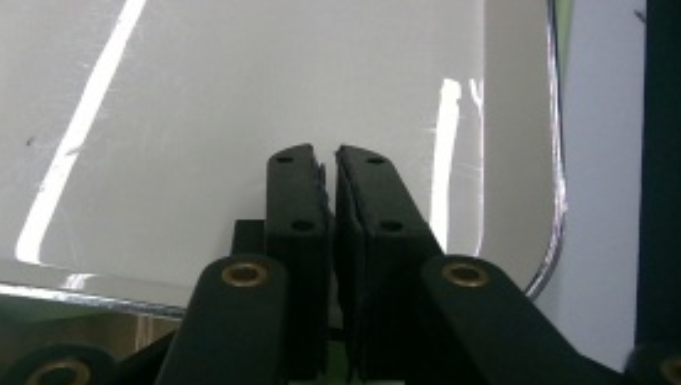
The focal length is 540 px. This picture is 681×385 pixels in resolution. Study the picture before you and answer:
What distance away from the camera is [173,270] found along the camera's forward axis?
10.8 centimetres

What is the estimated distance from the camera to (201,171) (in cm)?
11.8

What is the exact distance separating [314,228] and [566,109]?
0.086 metres

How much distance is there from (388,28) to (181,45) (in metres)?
0.053

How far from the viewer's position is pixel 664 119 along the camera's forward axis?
143mm

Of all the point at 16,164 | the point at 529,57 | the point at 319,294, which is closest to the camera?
the point at 319,294

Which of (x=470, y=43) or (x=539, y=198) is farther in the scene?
(x=470, y=43)

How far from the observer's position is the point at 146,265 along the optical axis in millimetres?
108

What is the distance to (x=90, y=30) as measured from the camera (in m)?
0.127

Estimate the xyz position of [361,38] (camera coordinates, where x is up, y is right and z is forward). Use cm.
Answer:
(3.9, 0.5, 13.8)

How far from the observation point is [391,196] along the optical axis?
91 mm

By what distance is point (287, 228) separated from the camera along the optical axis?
83mm

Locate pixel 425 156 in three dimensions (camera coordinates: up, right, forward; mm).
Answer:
(8, 19, 128)

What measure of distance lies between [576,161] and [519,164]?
2.1 centimetres

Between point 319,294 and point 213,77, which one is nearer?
point 319,294

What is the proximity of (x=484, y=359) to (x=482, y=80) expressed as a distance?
9.2cm

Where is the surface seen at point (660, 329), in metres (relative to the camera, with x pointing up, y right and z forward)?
(-0.030, 0.069, 0.121)

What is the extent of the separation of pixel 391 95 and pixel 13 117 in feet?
0.288

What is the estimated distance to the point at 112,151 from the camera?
4.57 inches

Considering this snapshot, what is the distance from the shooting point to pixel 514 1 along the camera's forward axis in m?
0.144

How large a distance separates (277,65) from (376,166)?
1.84 inches

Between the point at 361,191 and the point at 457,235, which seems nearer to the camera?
the point at 361,191

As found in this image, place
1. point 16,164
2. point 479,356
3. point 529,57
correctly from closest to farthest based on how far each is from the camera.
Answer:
point 479,356 < point 16,164 < point 529,57
